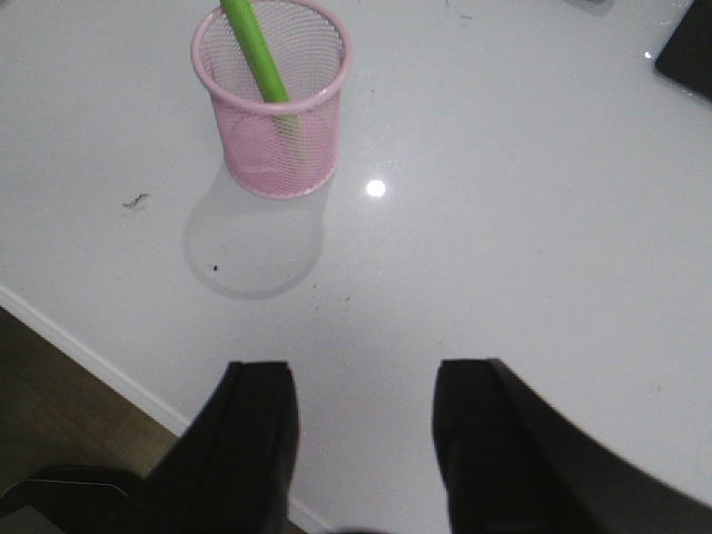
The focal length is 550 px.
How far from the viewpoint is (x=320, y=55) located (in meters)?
0.338

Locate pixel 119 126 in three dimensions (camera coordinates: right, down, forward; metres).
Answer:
(-0.168, -0.092, 0.398)

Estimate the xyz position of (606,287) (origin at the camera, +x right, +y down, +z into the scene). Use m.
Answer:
(0.171, 0.022, 0.371)

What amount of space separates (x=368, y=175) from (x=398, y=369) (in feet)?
0.466

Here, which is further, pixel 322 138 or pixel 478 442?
pixel 322 138

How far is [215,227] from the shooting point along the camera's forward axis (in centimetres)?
37.0

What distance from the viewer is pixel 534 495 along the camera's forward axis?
0.078m

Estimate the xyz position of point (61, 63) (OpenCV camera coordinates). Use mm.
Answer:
(-220, -144, 418)

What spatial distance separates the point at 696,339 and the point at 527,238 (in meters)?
0.124

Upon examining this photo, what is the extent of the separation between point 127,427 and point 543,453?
3.468 ft

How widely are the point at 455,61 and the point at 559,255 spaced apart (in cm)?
18.1

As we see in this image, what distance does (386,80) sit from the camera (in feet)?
1.424

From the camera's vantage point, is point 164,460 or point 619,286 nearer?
point 164,460

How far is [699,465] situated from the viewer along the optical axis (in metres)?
0.325

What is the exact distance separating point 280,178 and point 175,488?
0.963 feet

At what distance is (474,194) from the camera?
395 mm

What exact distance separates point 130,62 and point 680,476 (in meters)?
0.466

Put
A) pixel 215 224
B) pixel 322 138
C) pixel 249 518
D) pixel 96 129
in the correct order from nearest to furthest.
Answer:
pixel 249 518 → pixel 322 138 → pixel 215 224 → pixel 96 129

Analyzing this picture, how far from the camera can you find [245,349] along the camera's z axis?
336 millimetres

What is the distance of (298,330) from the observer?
1.127 ft

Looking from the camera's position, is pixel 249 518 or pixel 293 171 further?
pixel 293 171

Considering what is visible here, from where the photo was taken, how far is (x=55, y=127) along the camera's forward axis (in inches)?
15.50

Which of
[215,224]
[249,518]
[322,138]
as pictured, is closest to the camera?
[249,518]
